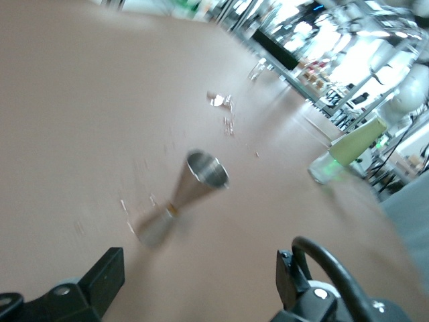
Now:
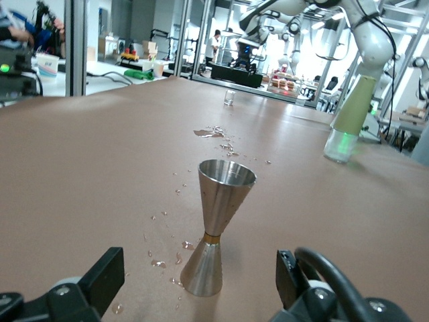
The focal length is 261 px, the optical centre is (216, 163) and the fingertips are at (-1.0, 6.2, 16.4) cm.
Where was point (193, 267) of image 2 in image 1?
[149, 222]
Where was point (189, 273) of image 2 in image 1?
[144, 225]
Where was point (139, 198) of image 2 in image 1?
[130, 139]
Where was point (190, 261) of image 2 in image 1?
[148, 217]
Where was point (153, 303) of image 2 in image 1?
[106, 234]
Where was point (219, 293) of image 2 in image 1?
[163, 250]
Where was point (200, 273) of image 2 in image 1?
[152, 229]
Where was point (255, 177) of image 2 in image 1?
[227, 180]
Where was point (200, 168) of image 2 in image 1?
[188, 156]
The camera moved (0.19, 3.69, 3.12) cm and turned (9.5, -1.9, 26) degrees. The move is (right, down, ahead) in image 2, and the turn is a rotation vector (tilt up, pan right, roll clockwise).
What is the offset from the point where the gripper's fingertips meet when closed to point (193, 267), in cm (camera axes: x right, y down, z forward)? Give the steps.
In image 1: (149, 222)
Lens distortion: small
With the camera's turn undone = (149, 222) rotated by (-9.5, 1.9, -26) degrees = (198, 291)
Parallax in y = 291 - 267 = 24 px
Pixels from centre = 291 - 163 = 128 px
Depth = (focal length * move down - pixels from centre * move ahead) / parallax = (261 * 3.69 - 128 * 3.12) / 24 = (963.09 - 399.36) / 24 = 563.73 / 24 = 23.5 cm
Right of the camera = (x - centre x) * depth / focal length = (193 - 216) * 23.5 / 261 = -2.1 cm
Down from the camera = (y - centre y) * depth / focal length = (267 - 163) * 23.5 / 261 = 9.4 cm
Offset = (right, down, depth) - fingertips = (-2.1, 9.4, 23.5) - (-1.0, 6.2, 16.4) = (-1.1, 3.2, 7.1) cm
Would closing now pinch that exact spot? no
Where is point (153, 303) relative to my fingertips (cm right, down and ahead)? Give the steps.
In image 1: (106, 234)
Lens distortion: small
With the camera's turn undone = (106, 234) rotated by (-9.5, 1.9, -26) degrees = (163, 324)
Parallax in y = 324 - 303 = 21 px
Pixels from centre = 324 - 163 = 161 px
Depth = (focal length * move down - pixels from centre * move ahead) / parallax = (261 * 3.69 - 161 * 3.12) / 21 = (963.09 - 502.32) / 21 = 460.77 / 21 = 21.9 cm
Right of the camera = (x - centre x) * depth / focal length = (153 - 216) * 21.9 / 261 = -5.3 cm
Down from the camera = (y - centre y) * depth / focal length = (303 - 163) * 21.9 / 261 = 11.7 cm
Offset = (right, down, depth) - fingertips = (-5.3, 11.7, 21.9) - (-1.0, 6.2, 16.4) = (-4.3, 5.5, 5.5) cm
Would closing now pinch that exact spot? no
